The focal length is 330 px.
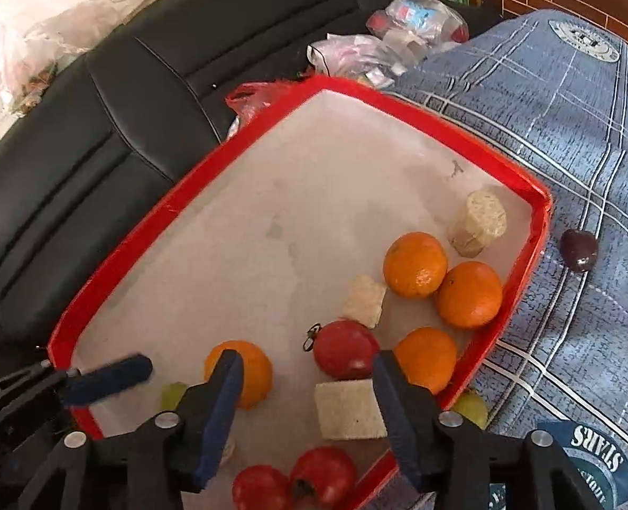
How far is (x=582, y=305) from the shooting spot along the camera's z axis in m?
0.15

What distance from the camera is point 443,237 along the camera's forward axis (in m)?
0.19

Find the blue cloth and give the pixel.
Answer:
(615, 205)

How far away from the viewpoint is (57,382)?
0.404 ft

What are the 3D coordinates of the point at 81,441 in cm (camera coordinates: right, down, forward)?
(-5.9, 4.7, 5.7)

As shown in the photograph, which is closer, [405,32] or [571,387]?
[571,387]

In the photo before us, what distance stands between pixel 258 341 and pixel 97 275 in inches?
4.76

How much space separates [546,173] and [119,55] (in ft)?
2.84

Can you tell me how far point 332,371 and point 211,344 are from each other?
0.252 feet

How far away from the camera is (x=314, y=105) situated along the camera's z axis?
0.813 feet

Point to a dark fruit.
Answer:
[579, 250]

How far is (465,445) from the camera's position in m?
0.06

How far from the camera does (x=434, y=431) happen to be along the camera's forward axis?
71 millimetres

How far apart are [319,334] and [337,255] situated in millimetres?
56

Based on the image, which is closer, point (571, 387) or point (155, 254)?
point (571, 387)

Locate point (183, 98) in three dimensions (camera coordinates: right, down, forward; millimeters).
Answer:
(-320, -395, 698)

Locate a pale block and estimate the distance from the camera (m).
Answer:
(344,410), 0.130 m

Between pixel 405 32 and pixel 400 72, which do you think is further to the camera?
pixel 405 32

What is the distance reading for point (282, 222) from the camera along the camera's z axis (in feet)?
0.69

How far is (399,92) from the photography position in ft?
0.84
